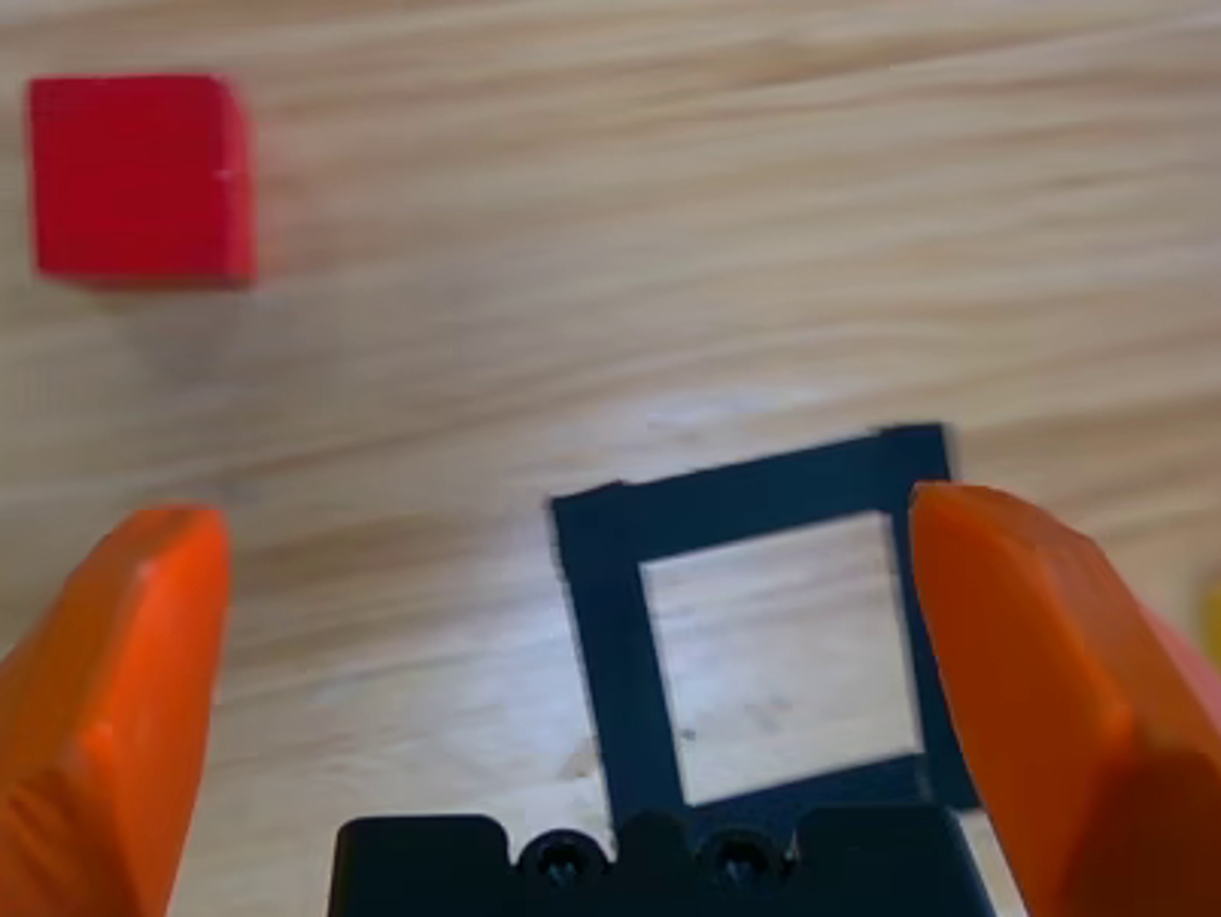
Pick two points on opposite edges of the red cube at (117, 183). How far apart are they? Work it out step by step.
Real size ≈ 4.1 cm
Endpoints: (30, 186), (249, 179)
Size in pixels = √((249 - 30)² + (186 - 179)²) = 219 px
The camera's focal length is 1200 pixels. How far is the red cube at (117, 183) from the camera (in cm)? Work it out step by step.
Depth = focal length · real size / size in pixels = 1200 · 4.1 / 219 = 22.5 cm
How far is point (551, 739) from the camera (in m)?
0.289
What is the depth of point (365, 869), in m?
0.079
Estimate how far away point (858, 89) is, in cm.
27.7
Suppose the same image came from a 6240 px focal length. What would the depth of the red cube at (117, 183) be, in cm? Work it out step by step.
Depth = focal length · real size / size in pixels = 6240 · 4.1 / 219 = 116.8 cm
